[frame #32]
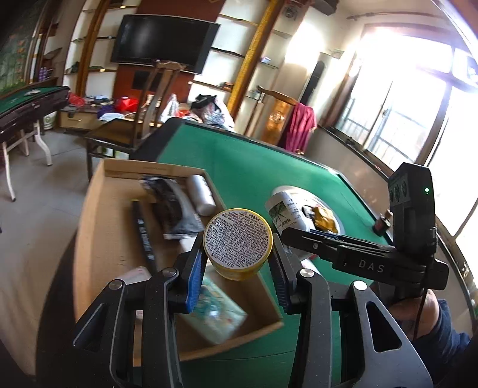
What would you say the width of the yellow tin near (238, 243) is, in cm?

Approximately 3.9 cm.

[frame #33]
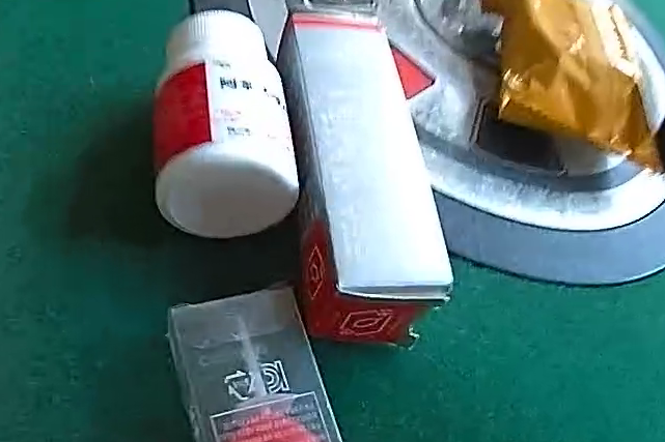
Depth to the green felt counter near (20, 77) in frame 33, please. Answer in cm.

Approximately 18.1 cm.

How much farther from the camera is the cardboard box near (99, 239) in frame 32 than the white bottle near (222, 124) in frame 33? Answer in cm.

4.9 cm.

